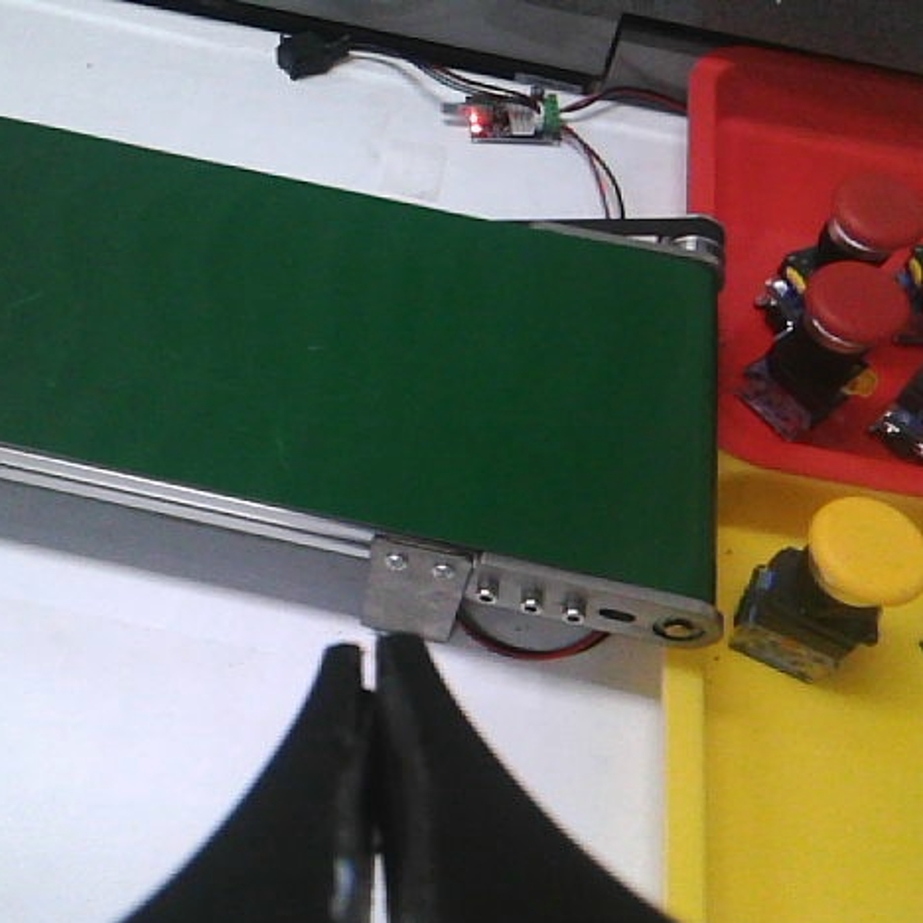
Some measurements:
Which lateral direction decreases the gripper's distance from the red button at <880, 215>?
Right.

Gripper should back off from the yellow tray at <847, 793>. Down or up in the image?
Up.

Which vertical direction in the image should the gripper move in to line up with the red button at <880, 215>?
Up.

If the gripper were moved to the right, would it end up farther from the yellow button at <868, 553>? Answer yes or no.
No.

what sideways direction should the yellow tray at <847, 793> move in to be centred in the image horizontally?
Left.

